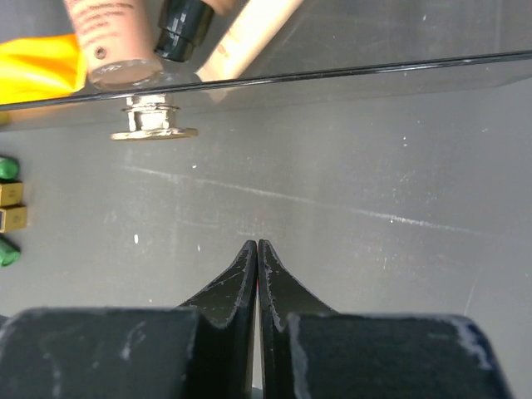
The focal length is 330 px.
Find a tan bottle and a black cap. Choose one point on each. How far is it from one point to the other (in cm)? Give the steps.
Tan bottle: at (113, 33), depth ≈ 15.5 cm
Black cap: at (185, 18), depth ≈ 15.4 cm
Offset in the image plane ≈ 3.6 cm
Depth offset = 15.5 - 15.4 = 0.1 cm
Total distance = √(offset in the image plane² + depth offset²) = √(3.6² + 0.1²) = 3.6 cm
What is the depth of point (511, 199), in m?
0.236
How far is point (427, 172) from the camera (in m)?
0.244
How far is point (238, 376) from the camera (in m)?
0.062
